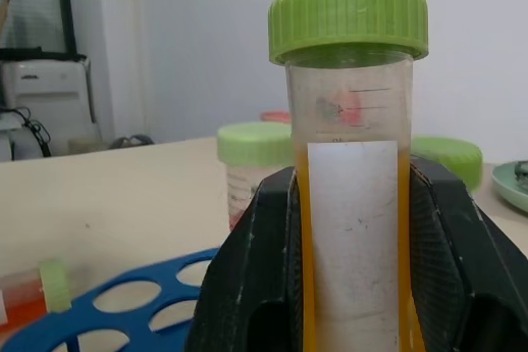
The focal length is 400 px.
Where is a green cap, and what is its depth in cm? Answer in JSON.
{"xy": [339, 11], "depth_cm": 7.3}
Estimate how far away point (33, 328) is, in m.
0.148
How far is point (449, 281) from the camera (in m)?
0.061
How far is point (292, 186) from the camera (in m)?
0.083
